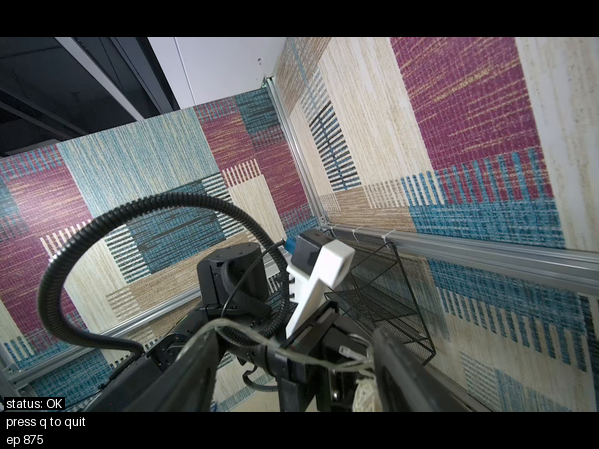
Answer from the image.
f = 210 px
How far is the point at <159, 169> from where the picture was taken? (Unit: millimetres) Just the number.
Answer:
687
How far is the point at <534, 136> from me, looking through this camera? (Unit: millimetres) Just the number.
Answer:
242
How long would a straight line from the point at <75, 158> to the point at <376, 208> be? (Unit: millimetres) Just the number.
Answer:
872
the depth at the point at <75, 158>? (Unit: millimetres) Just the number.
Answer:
616
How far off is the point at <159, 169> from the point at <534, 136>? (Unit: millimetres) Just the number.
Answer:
849
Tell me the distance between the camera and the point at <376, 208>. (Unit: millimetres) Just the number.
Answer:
549
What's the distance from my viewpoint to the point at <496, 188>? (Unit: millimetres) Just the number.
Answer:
299
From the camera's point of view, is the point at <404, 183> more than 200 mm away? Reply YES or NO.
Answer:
YES
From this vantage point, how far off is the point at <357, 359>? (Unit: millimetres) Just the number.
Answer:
172
